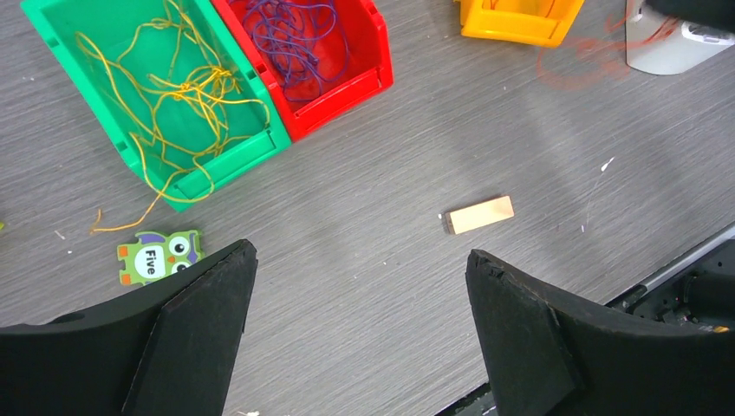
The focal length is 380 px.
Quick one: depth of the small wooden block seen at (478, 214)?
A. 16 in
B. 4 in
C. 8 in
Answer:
A
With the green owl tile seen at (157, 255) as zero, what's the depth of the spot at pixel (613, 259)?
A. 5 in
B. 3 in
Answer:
A
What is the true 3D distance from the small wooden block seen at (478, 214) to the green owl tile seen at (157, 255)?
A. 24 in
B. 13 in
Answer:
B
